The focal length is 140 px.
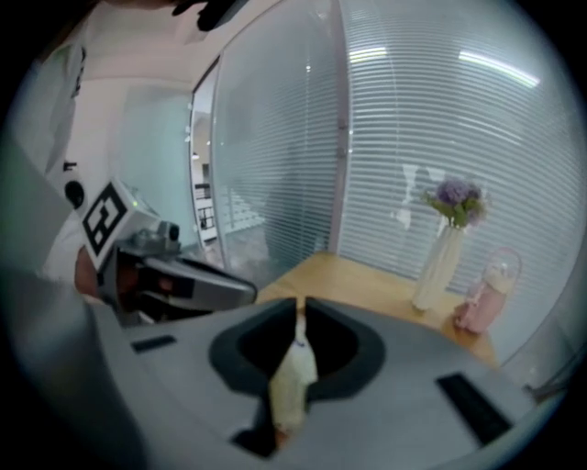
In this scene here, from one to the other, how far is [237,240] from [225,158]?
24.05 inches

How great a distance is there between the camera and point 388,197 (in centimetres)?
37.3

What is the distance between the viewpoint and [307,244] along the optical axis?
61.6 cm

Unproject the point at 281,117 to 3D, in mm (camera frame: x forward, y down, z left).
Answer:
(510, -514, 66)

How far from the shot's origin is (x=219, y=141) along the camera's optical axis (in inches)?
33.32

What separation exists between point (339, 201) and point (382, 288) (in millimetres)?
302

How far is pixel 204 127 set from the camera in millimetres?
1689

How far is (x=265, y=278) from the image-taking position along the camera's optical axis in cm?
91.9

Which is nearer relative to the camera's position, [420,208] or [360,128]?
[420,208]

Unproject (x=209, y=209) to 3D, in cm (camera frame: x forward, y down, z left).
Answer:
(229.7, -41.3, 159.6)

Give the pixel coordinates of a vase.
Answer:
[438, 262]

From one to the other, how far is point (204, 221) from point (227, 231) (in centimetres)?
163.8

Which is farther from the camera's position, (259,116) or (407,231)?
(259,116)

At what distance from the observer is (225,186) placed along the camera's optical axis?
0.94 m

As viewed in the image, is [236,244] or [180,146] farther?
[180,146]

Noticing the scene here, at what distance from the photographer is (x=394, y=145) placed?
1.037 feet

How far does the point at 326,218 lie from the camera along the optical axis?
0.52m

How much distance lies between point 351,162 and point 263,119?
502 millimetres
